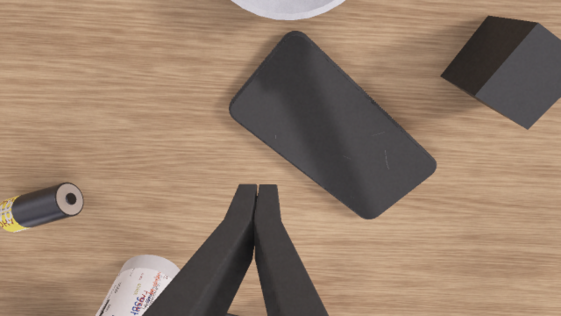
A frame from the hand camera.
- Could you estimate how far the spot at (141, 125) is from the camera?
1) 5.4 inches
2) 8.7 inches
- 2
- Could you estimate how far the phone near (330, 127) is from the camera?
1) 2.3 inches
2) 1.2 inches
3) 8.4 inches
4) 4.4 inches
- 3
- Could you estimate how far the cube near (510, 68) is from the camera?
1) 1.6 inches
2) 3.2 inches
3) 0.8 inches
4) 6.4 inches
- 4
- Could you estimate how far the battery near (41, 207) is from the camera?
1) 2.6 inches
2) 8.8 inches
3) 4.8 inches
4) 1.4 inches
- 2
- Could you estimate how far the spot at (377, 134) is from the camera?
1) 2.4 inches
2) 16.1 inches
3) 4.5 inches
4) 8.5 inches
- 4
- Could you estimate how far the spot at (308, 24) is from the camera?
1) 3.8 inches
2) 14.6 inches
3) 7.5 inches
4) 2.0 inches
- 3
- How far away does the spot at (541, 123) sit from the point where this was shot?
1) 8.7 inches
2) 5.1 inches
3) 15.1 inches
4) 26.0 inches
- 1
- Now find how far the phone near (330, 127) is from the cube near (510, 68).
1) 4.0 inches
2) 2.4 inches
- 1
